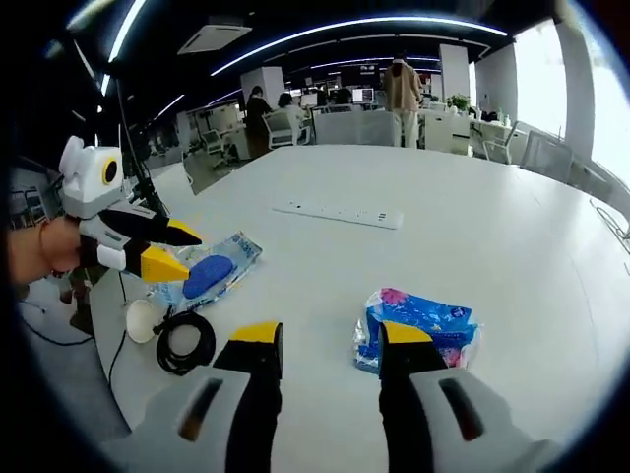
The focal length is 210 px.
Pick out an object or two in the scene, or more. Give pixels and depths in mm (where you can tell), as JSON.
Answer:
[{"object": "white power strip", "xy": [339, 213], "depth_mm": 446}, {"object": "white cup", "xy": [145, 318]}, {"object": "black cable coil", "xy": [185, 340]}]

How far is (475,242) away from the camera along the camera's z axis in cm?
31.0

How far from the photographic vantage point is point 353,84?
266.5cm

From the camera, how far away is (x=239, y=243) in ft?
1.200

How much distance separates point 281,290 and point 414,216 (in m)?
0.296

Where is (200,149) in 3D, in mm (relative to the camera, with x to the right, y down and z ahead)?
(-3342, -2160, 4522)

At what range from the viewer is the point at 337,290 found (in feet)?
0.933

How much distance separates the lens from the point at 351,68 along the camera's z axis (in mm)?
2500

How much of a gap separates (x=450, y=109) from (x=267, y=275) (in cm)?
340.1

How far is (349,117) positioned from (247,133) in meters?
3.395

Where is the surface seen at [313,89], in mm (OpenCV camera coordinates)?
(-205, -2449, 3011)

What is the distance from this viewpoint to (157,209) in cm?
65.8

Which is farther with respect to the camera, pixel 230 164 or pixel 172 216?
pixel 230 164

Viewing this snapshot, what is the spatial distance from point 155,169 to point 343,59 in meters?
5.144

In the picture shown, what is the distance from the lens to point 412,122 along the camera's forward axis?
2.180 meters

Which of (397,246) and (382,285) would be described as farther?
(397,246)

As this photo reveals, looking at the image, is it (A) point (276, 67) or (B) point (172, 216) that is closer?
(B) point (172, 216)

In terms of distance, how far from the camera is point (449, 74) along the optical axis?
3.428 m
